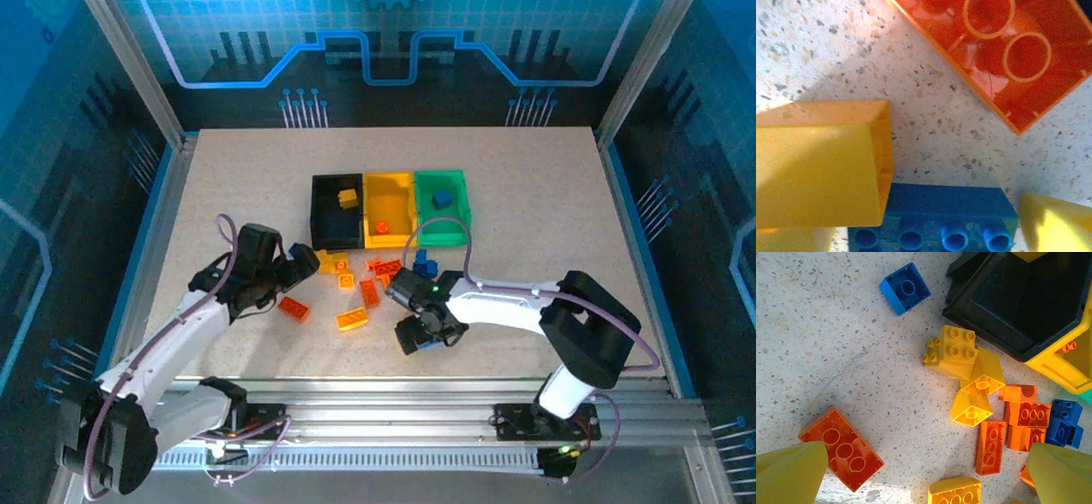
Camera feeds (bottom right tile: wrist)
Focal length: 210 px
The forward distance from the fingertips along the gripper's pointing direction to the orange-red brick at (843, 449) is 0.048 m.
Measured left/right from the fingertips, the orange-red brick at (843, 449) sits 0.066 m to the left.
